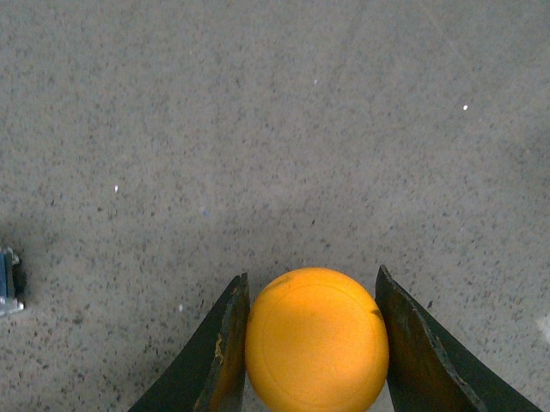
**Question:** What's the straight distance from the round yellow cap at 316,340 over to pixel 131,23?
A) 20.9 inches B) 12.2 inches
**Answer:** B

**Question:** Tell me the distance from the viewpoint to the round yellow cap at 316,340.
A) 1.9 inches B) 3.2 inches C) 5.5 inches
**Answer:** B

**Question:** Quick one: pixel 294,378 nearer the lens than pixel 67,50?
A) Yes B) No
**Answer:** A

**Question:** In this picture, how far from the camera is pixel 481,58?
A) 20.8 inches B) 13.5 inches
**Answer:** B

